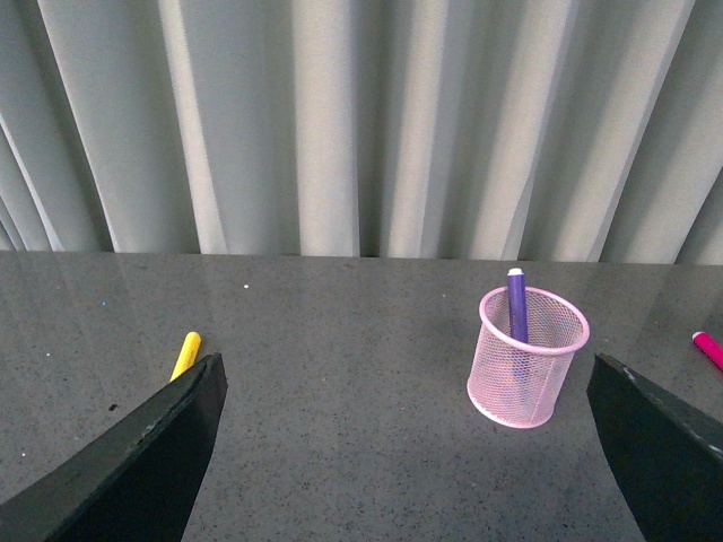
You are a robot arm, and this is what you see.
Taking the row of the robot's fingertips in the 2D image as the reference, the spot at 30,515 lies below it.
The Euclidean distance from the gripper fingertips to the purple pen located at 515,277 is 32.6 centimeters.
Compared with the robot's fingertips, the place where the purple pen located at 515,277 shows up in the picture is higher.
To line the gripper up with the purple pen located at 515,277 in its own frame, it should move 12.9 centimeters right and 13.1 centimeters down.
